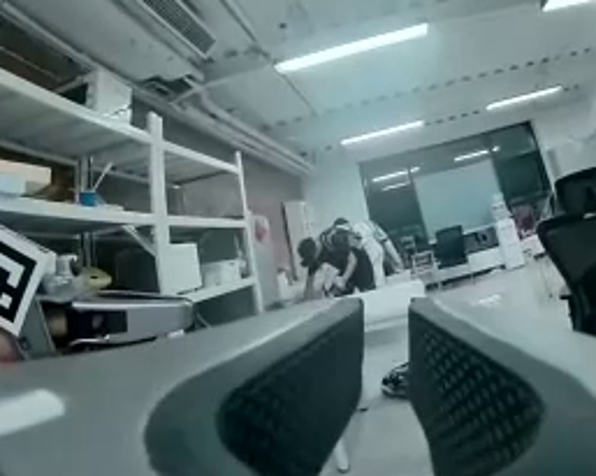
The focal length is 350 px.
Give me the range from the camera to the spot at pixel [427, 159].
504.6 centimetres

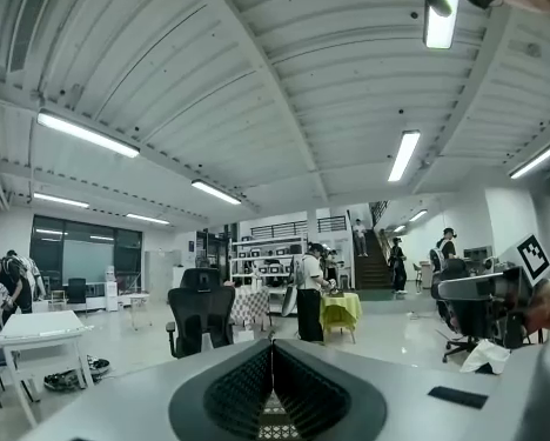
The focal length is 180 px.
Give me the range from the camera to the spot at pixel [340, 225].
521.2 centimetres

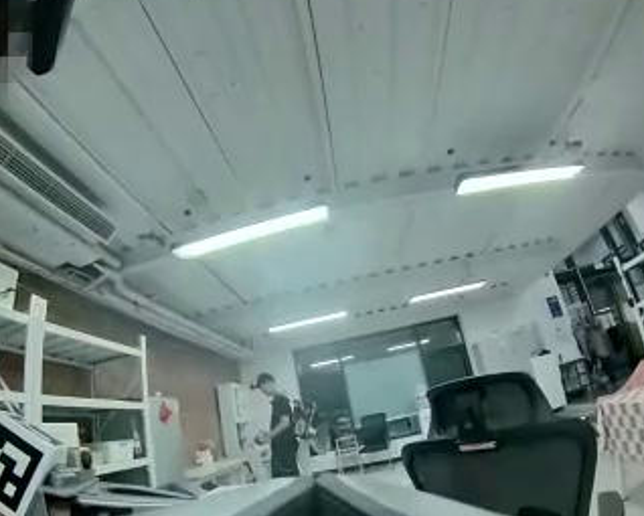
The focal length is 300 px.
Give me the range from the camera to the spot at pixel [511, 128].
226.5 centimetres

